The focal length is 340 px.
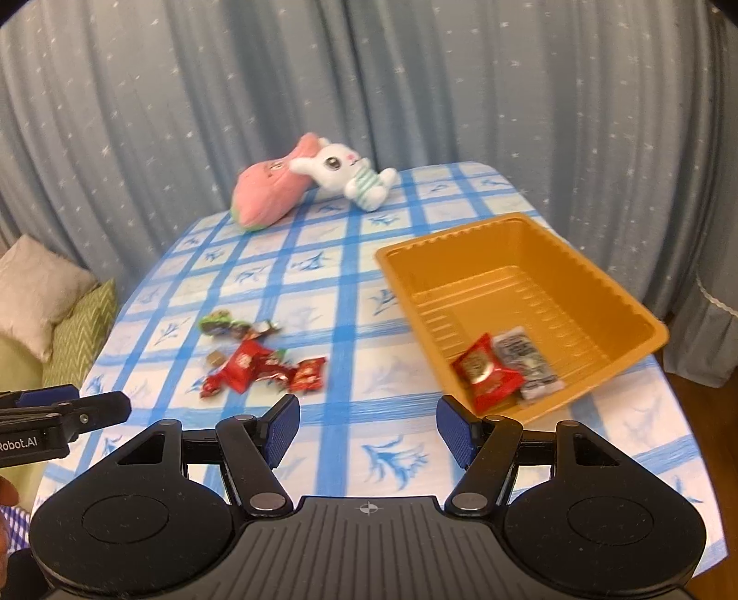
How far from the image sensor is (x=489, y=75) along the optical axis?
0.68m

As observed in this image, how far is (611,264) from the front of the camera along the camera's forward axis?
1.02 m

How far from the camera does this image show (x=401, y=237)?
54.7 cm

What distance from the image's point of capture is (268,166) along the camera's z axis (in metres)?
0.65

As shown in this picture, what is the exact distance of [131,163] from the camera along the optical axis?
782 mm

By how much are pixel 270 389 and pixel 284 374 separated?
0.03 meters

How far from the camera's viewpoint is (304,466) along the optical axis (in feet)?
0.95

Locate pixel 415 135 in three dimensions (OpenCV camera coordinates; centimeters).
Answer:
(11.7, -45.0, 75.2)

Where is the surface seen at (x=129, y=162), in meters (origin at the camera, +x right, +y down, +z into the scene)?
(-0.719, -0.475, 0.781)

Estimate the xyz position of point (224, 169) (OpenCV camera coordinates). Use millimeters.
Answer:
(-399, -420, 840)

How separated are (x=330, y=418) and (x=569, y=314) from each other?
0.29 meters

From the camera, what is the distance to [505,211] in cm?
55.2

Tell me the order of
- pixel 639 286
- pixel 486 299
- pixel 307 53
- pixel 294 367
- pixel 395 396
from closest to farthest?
pixel 395 396 → pixel 294 367 → pixel 486 299 → pixel 307 53 → pixel 639 286

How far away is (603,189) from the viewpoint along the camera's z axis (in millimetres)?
877

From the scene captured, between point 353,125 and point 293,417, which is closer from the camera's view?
point 293,417

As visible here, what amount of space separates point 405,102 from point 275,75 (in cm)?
36.3

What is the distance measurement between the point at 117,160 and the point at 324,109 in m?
0.66

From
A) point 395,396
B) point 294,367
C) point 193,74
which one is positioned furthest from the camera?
point 193,74

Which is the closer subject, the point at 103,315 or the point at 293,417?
the point at 293,417

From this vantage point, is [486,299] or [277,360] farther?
[486,299]

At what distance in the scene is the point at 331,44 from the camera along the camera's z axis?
61.3cm

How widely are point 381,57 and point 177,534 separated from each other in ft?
2.92

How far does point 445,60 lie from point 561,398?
2.729 feet
